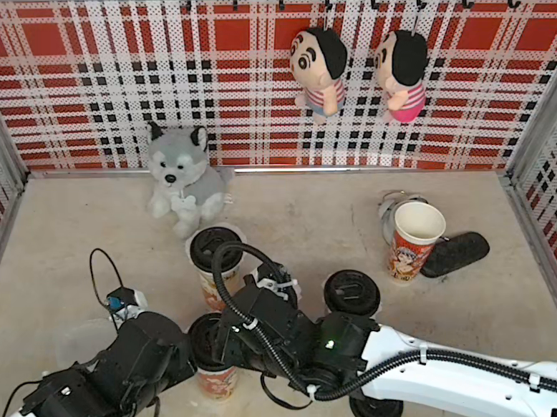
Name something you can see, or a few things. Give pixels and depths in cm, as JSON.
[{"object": "black lid", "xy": [356, 287], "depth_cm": 82.3}, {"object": "grey white husky plush", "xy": [189, 187], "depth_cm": 105.0}]
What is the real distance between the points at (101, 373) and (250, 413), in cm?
37.4
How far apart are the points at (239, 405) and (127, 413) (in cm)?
36.6
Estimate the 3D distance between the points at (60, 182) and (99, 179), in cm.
9.0
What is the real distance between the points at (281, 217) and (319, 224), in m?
0.09
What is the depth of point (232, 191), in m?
1.20
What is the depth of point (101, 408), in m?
0.55
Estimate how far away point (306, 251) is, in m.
1.11
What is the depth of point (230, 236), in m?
0.90
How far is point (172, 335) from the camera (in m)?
0.58
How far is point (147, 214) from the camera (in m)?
1.15
